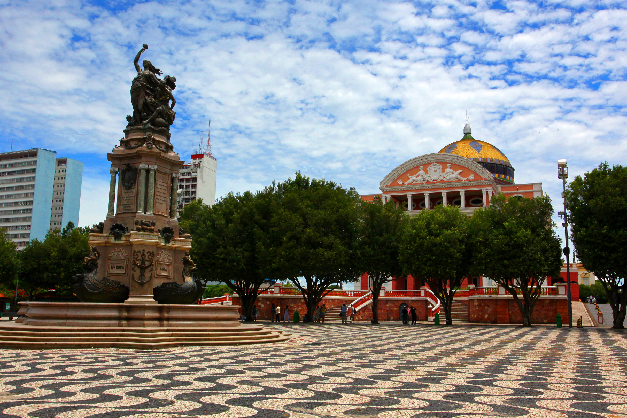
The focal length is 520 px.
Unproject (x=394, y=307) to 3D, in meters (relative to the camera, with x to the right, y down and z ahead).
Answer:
(6.91, 8.43, 44.67)

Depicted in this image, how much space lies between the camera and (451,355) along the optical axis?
13543mm

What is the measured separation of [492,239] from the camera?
107 ft

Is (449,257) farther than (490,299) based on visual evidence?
No

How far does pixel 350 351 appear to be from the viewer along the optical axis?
572 inches

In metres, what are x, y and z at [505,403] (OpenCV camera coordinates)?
(2.47, 2.50, 6.65)

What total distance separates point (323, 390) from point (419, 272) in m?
27.6

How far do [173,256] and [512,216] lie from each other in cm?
2393

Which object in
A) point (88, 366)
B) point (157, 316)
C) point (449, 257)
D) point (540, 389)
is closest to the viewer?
point (540, 389)

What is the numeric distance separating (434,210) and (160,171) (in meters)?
23.7

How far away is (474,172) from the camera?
60.6m

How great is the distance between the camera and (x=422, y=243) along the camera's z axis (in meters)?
33.5

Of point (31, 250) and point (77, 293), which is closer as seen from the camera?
point (77, 293)

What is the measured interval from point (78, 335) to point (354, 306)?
102 ft

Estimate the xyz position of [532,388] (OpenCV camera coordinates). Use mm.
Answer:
(3389, 2778, 8042)

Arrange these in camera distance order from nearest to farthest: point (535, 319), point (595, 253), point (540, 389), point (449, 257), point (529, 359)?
point (540, 389)
point (529, 359)
point (595, 253)
point (449, 257)
point (535, 319)

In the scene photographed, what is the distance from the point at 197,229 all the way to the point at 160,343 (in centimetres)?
2331

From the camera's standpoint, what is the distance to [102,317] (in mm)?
14795

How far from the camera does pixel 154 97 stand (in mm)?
19168

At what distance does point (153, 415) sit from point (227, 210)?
30.7 metres

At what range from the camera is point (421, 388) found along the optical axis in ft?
25.7

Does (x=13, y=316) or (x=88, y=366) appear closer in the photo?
(x=88, y=366)

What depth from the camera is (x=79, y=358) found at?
11309 millimetres
